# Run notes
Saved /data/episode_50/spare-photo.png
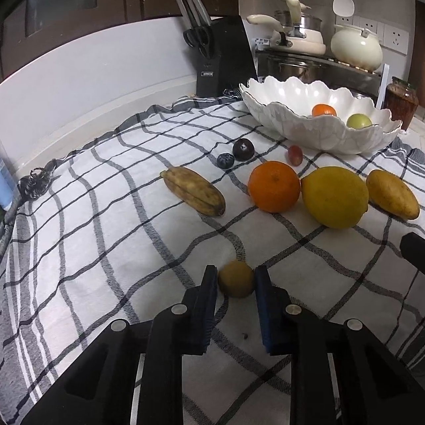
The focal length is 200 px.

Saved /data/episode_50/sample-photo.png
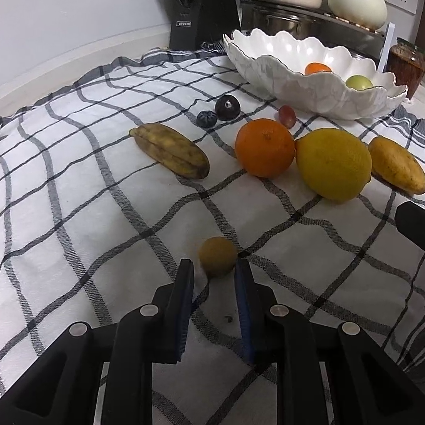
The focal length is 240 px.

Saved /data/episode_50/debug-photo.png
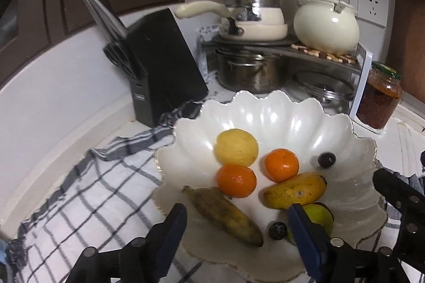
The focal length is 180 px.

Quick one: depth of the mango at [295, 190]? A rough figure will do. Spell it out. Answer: Nineteen centimetres
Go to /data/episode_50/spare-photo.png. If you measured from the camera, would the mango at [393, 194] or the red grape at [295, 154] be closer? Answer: The mango
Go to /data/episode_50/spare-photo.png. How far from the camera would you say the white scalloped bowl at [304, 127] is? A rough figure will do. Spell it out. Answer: Twenty-two centimetres
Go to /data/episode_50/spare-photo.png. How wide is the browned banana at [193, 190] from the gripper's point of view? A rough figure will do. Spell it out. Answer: Three centimetres
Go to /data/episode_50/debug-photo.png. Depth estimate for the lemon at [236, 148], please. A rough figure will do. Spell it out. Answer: Twenty-three centimetres
